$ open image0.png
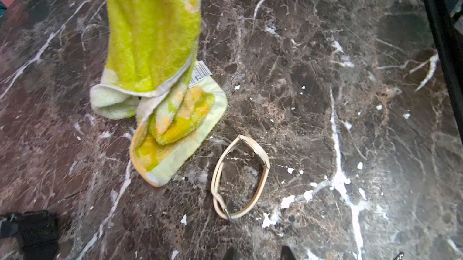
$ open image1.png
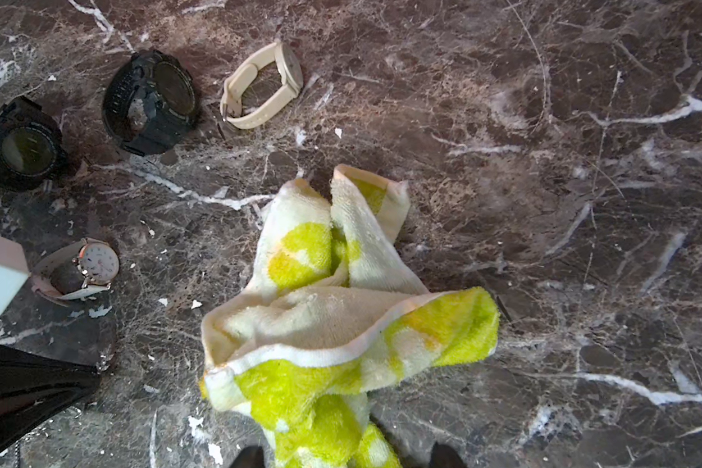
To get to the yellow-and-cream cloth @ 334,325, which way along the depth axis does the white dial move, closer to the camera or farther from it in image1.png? closer
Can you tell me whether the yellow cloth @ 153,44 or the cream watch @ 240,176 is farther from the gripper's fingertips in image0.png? the yellow cloth
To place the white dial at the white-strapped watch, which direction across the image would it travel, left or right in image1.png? right
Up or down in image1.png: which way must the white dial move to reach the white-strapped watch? up
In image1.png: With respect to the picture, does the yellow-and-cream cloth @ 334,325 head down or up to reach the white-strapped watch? up
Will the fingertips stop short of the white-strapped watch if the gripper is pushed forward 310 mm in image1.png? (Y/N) N
